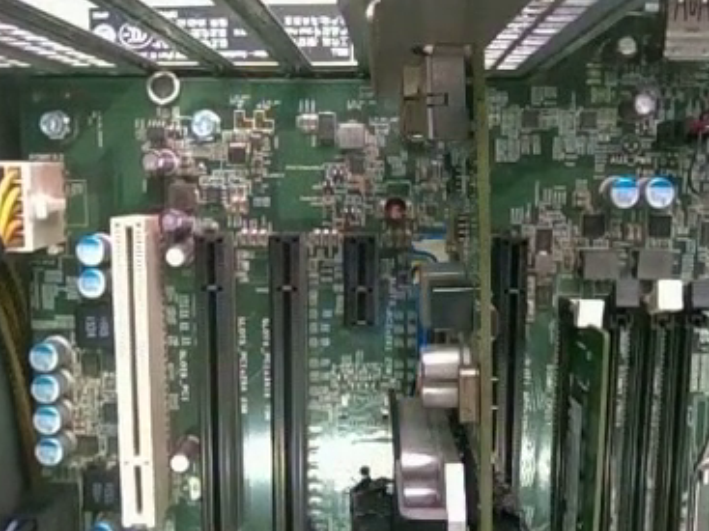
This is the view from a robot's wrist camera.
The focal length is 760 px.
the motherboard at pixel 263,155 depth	21 centimetres
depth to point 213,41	17 centimetres
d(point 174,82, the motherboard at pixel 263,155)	3 centimetres
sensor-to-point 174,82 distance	21 centimetres
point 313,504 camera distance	22 centimetres
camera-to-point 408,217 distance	21 centimetres
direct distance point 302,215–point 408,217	3 centimetres
